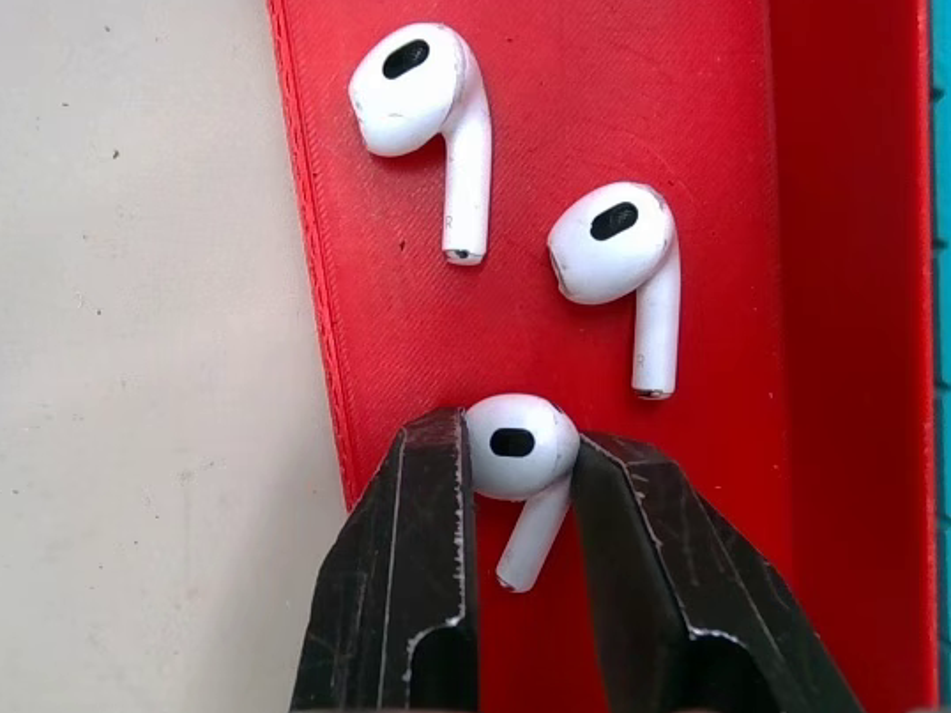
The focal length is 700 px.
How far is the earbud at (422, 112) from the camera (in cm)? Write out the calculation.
Real size ≈ 3.2 cm
Edges: (397, 30), (471, 265)
Size in the image = √((471 - 397)² + (265 - 30)²) = 246 px
Distance from the camera = focal length · real size / size in the image = 700 · 3.2 / 246 = 9.1 cm
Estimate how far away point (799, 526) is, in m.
0.107
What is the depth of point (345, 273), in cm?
10.3
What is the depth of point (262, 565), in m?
0.110
